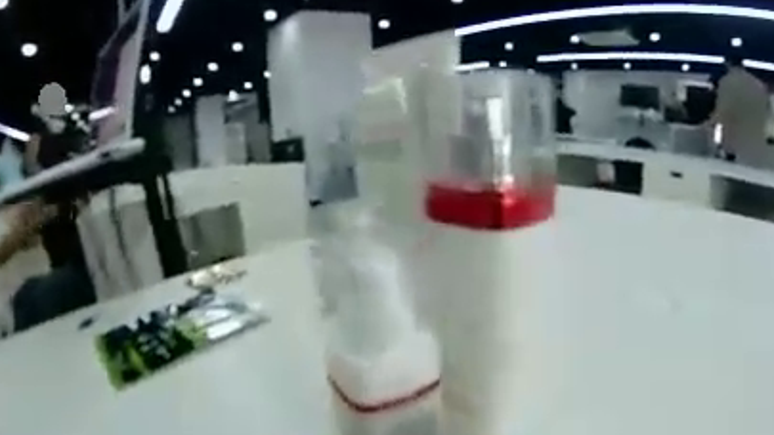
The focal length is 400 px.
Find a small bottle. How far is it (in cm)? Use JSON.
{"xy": [381, 352], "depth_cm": 9.7}
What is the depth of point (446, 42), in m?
0.127
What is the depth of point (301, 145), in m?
4.207
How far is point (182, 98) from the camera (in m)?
4.338
